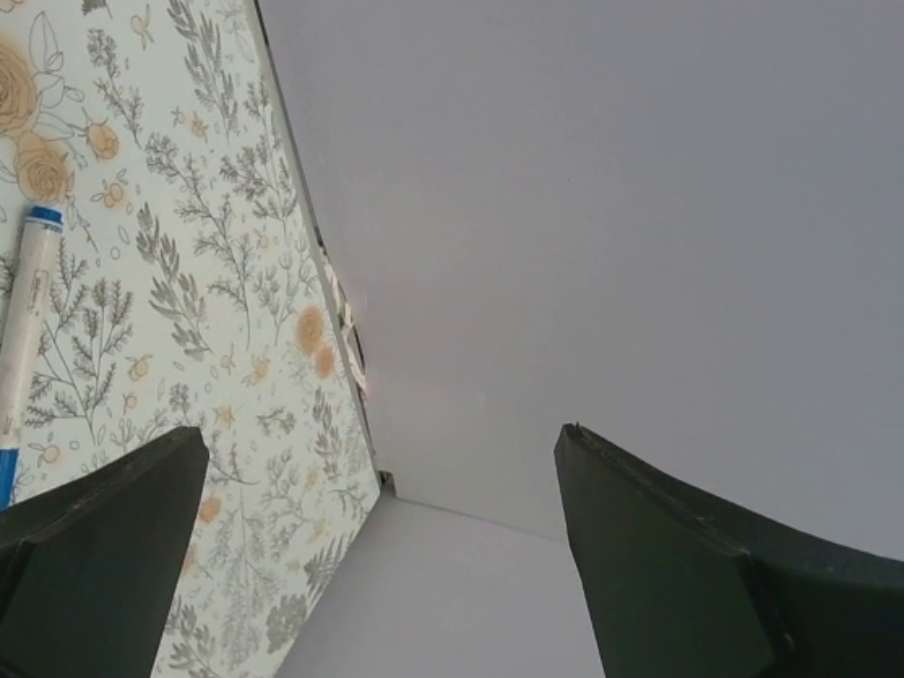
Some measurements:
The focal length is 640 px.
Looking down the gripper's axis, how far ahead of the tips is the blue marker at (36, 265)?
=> 13.6cm
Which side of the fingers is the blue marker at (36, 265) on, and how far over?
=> left by 15.8cm
